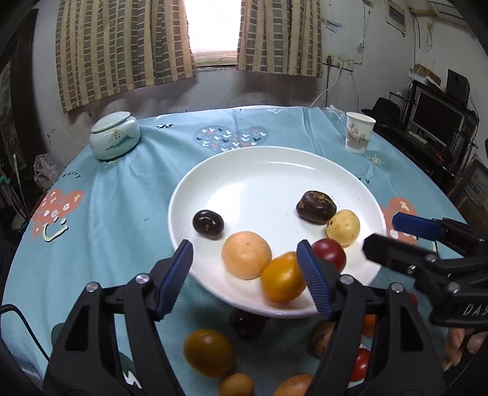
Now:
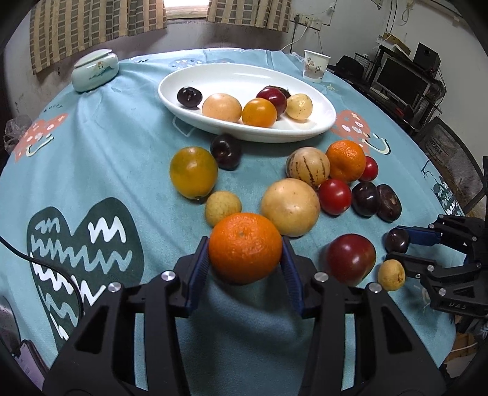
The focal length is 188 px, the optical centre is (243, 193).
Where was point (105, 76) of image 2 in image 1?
[124, 147]
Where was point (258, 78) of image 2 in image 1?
[295, 167]
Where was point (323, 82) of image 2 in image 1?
[368, 150]
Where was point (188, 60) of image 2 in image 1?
[215, 129]
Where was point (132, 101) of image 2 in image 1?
[147, 201]
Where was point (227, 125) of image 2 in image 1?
[248, 308]
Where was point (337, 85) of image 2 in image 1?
[383, 153]
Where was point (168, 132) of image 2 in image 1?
hidden
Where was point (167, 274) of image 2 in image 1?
on the gripper
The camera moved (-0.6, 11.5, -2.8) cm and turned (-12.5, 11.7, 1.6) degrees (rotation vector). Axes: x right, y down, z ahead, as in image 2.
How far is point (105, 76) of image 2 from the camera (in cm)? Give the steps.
In image 1: (124, 147)
Lens distortion: too large to triangulate
Depth ≈ 29.1 cm
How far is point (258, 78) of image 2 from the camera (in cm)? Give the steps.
In image 1: (295, 167)
Lens distortion: too large to triangulate
Depth ≈ 31.3 cm
